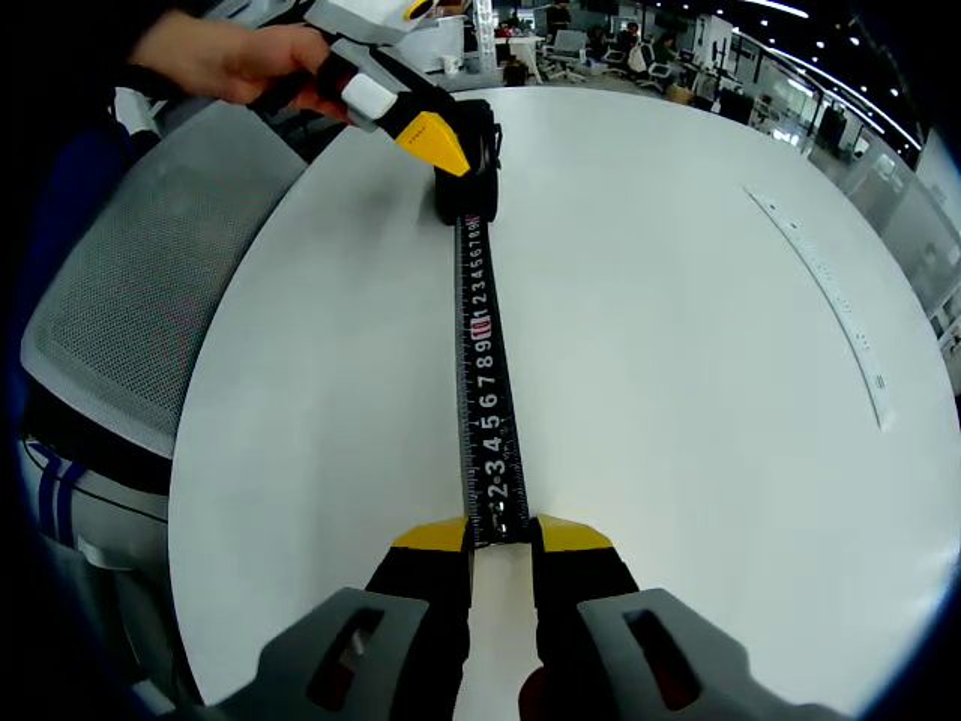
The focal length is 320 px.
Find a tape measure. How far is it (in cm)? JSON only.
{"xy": [496, 494], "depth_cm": 11.2}
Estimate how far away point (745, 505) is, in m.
0.11
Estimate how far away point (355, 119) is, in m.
0.15
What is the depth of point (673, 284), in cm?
17.7
